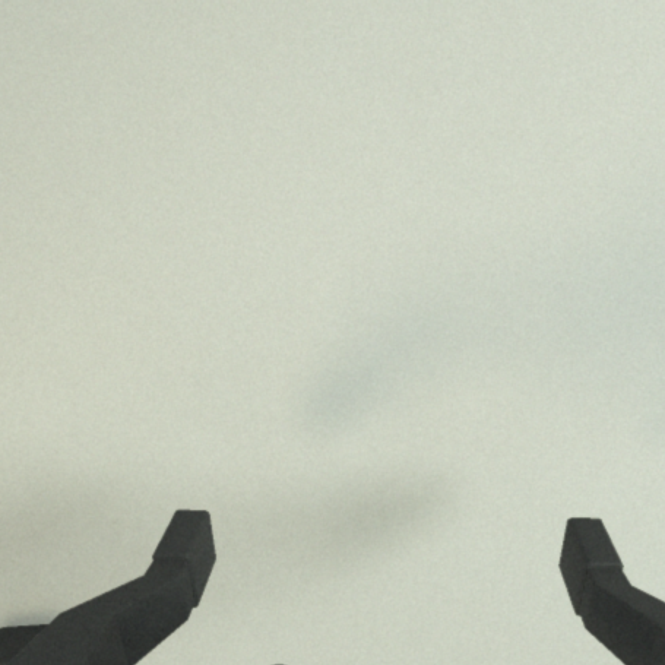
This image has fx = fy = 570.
Operator: How far must you still advance to be level with the surface at (136, 332) in inches?
Robot: 1.2 in.
Operator: Fingertips to the surface at (161, 298): how far in inches?
Robot: About 3.4 in straight-line.
Operator: How distant is the surface at (300, 27) from the gripper fingertips in inches?
Robot: 4.8 in.
